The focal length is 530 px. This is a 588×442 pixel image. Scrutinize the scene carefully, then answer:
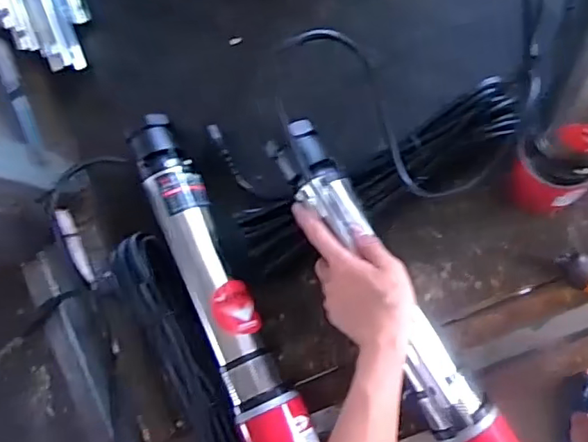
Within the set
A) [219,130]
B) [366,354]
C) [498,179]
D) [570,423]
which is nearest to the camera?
[366,354]

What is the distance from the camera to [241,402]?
581mm

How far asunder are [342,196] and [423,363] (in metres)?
0.190

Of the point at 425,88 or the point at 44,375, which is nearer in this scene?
the point at 425,88

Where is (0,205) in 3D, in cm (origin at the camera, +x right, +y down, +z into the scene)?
(-33.4, -1.1, 72.5)

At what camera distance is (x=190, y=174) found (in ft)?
2.216

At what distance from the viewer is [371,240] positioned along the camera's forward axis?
51.4 centimetres

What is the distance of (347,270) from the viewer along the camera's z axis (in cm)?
51.0

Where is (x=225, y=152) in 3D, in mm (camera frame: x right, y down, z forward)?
(-74, -79, 690)

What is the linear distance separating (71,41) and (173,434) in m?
0.508

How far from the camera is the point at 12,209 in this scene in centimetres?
73.9

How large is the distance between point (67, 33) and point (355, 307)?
52.8 centimetres

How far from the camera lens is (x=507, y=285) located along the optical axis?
0.566 metres

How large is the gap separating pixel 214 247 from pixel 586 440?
3.345 ft

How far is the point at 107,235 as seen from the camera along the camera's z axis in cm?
75.6

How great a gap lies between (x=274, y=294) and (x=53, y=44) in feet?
1.394

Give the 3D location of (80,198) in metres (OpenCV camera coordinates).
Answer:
(-0.253, -0.022, 0.740)

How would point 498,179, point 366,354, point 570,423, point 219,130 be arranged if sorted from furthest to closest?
point 570,423 > point 219,130 > point 498,179 > point 366,354

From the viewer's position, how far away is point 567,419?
1.175 metres

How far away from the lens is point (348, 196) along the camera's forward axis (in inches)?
22.00

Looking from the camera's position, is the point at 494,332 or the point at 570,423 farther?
the point at 570,423

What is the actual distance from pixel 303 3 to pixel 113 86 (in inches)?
10.47

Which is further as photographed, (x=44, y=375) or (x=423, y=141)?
(x=44, y=375)
